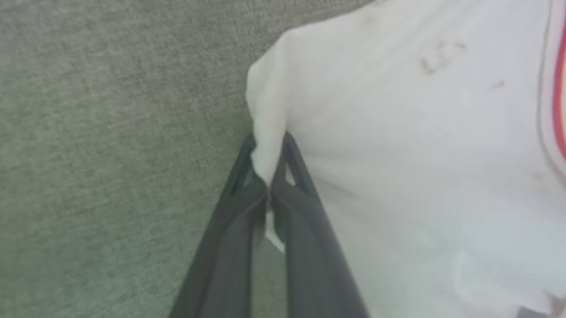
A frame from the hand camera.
measured depth of the white sleeve at pixel [429, 156] ... 10.7 cm.
pixel [306, 93] distance from lens ... 9.6 cm.
3D dist pixel [146, 283] to the white sleeve at pixel [429, 156] ... 9.4 cm.
